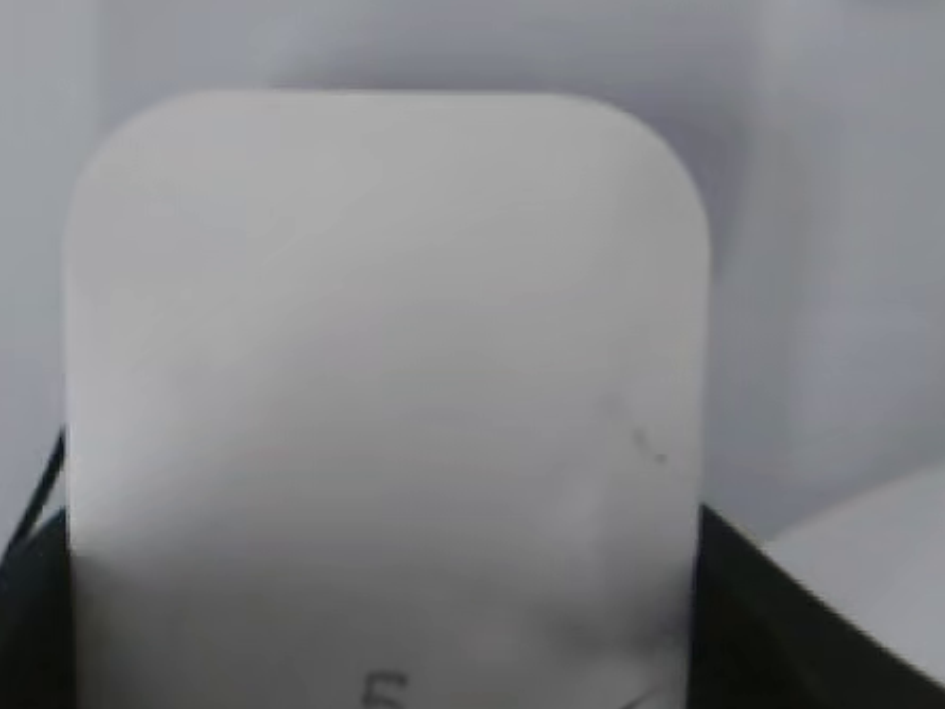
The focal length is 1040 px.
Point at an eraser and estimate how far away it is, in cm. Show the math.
Position in the image: (383, 429)
Edges: (66, 493), (699, 493)
Span in the image = 699 - 66 = 633 px
Real span ≈ 6.0 cm
Distance = focal length * real span / span in the image = 1040 * 6.0 / 633 = 9.9 cm
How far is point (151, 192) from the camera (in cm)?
9.6
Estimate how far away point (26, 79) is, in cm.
13.7
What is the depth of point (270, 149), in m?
0.096
